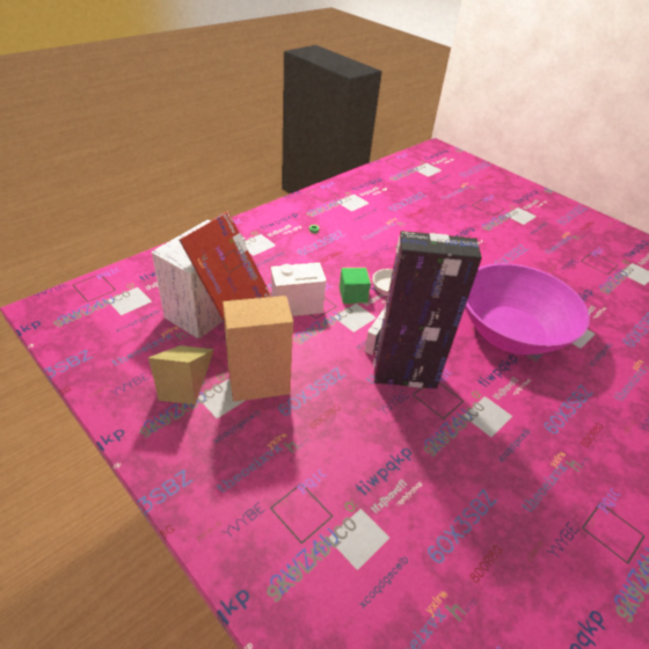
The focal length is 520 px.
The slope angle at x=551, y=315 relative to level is 50 deg.
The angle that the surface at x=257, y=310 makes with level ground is 0 deg.
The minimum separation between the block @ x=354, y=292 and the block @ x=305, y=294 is 0.040 metres.
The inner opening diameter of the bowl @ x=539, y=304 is 0.201 metres.
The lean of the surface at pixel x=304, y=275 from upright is 88 deg.
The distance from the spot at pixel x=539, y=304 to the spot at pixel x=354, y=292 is 0.339 metres.
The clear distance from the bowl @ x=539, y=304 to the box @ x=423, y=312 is 0.081 metres.
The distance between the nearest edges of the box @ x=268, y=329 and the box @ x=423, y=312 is 0.131 metres.
